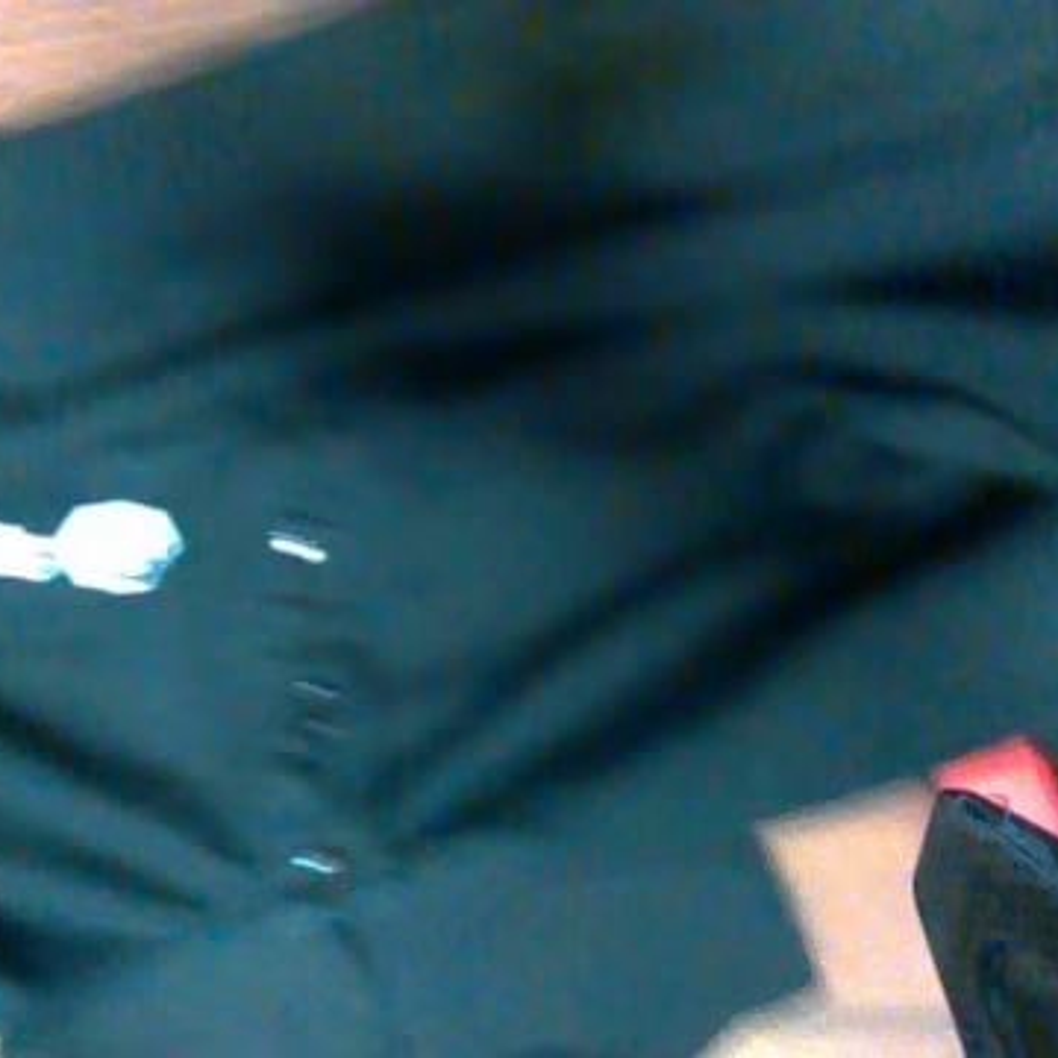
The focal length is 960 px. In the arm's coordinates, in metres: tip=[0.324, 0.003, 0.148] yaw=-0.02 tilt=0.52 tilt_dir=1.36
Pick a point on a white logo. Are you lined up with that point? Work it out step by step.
White logo: pixel (113, 548)
Going straight down, the gripper lands at: (377, 703)
Gap right in the image ≈ -0.069 m
Gap up in the image ≈ 0.040 m
Image right, in the arm's axes = (cos(yaw), sin(yaw)) = (cos(-0.02), sin(-0.02)) = (1.000, -0.020)
Image up, in the arm's axes = (-sin(yaw), cos(yaw)) = (0.020, 1.000)
Move = gap right * image right + gap up * image up = -0.069 * (1.000, -0.020) + 0.040 * (0.020, 1.000) = (-0.068, 0.041) m
Goal = tip + move = (0.324, 0.003) + (-0.068, 0.041) = (0.256, 0.044) m
Length of the move = sqrt((-0.068)^2 + 0.041^2) = 0.079 m
Lined up (within 0.02 m)? 0.079 >= 0.02, so no
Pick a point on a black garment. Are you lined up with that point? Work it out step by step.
Black garment: pixel (747, 336)
Going straight down, the gripper lands at: (377, 703)
Gap right in the image ≈ 0.098 m
Gap up in the image ≈ 0.098 m
Image right, in the arm's axes = (cos(yaw), sin(yaw)) = (cos(-0.02), sin(-0.02)) = (1.000, -0.020)
Image up, in the arm's axes = (-sin(yaw), cos(yaw)) = (0.020, 1.000)
Move = gap right * image right + gap up * image up = 0.098 * (1.000, -0.020) + 0.098 * (0.020, 1.000) = (0.100, 0.096) m
Goal = tip + move = (0.324, 0.003) + (0.100, 0.096) = (0.424, 0.099) m
Length of the move = sqrt(0.100^2 + 0.096^2) = 0.139 m
Lined up (within 0.02 m)? 0.139 >= 0.02, so no
